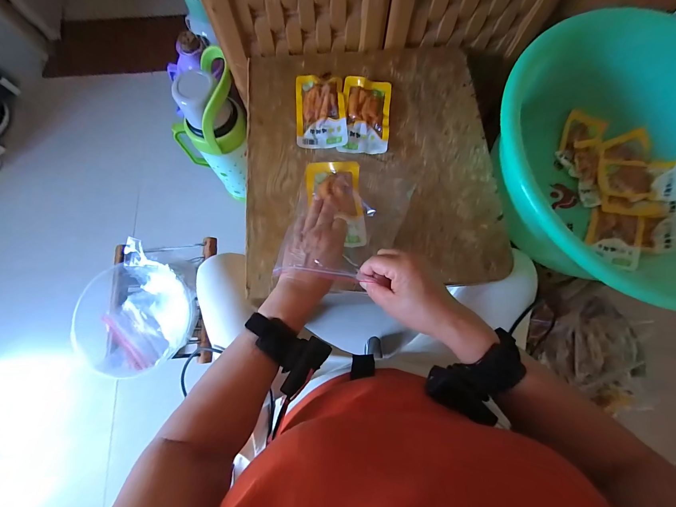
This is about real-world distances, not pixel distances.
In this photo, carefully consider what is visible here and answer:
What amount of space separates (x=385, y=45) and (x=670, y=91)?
0.531 m

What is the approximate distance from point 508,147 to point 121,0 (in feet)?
6.717

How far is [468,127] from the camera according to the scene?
1.583ft

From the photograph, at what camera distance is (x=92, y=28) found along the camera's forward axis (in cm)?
128.9

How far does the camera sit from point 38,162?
121.0 centimetres

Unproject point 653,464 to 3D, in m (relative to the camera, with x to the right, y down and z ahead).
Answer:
(0.248, 0.165, 0.224)

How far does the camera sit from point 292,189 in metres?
0.455

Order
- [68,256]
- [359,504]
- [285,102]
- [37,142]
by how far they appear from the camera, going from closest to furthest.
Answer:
[359,504], [285,102], [37,142], [68,256]

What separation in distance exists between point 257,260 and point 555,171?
61.6cm

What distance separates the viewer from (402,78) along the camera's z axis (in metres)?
0.510

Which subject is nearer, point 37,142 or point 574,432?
point 574,432

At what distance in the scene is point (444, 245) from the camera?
0.430m

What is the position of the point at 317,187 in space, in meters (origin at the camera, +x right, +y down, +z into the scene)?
(-0.031, -0.100, 0.433)

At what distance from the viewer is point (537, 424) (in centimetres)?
25.2

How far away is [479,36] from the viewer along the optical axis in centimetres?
53.0

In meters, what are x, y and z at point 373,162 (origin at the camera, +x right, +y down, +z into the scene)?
(0.059, -0.149, 0.466)

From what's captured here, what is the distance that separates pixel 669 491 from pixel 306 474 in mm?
270

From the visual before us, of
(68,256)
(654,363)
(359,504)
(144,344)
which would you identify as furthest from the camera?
(68,256)

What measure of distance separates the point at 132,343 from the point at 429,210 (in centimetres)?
66.2

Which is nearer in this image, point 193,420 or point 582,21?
point 193,420

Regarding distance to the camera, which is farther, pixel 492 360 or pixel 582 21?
pixel 582 21

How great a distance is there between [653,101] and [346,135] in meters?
0.598

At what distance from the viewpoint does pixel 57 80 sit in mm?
1216
